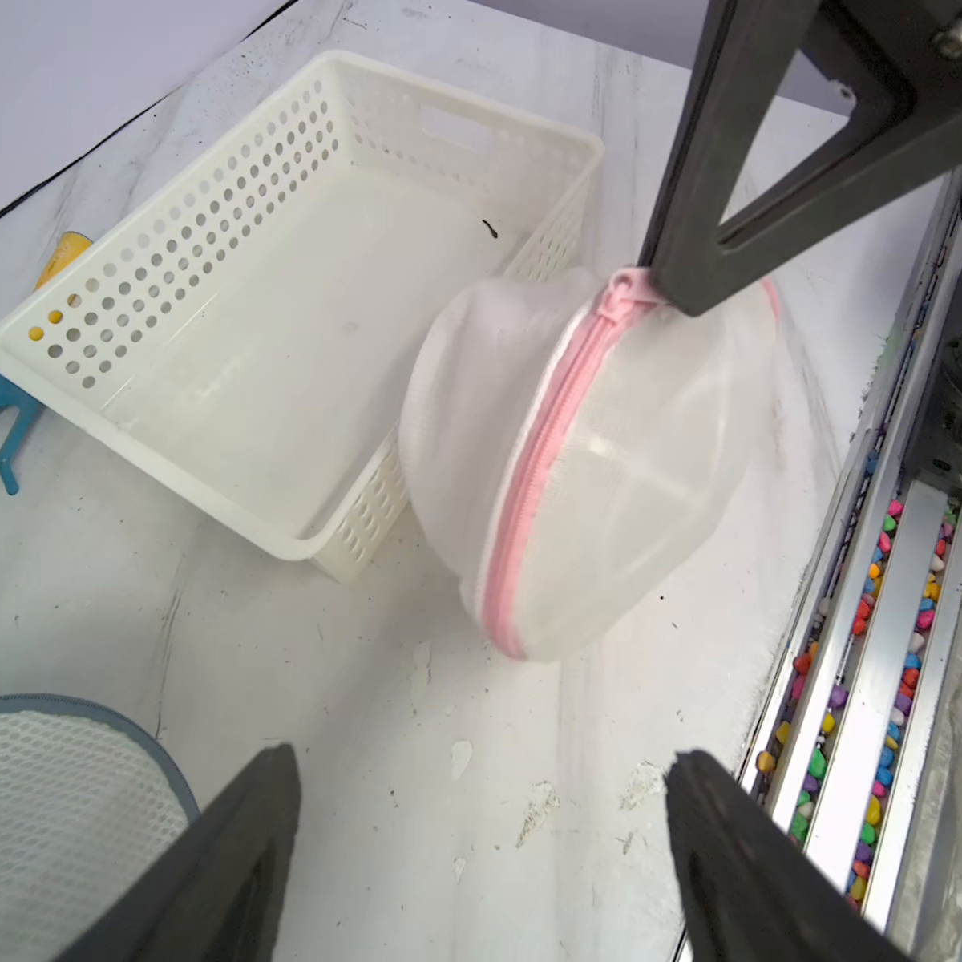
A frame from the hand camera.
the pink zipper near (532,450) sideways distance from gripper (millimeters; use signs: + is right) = 11
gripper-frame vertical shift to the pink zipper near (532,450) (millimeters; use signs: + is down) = -30
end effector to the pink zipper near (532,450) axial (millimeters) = 65
